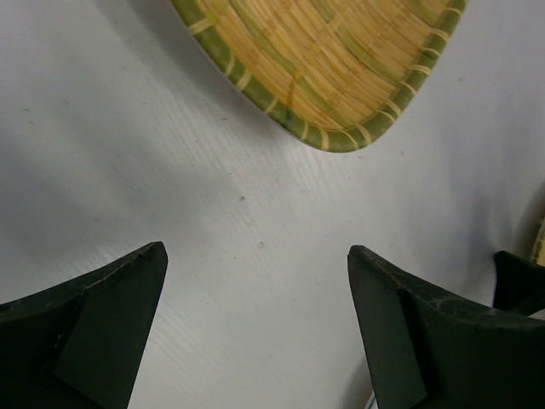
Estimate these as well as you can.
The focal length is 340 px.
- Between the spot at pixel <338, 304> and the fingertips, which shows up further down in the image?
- In the image, the spot at pixel <338, 304> appears further down.
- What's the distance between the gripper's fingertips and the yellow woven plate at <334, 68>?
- The gap is 4.4 in.
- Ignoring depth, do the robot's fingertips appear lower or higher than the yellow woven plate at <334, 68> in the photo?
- The robot's fingertips are lower in the photo.
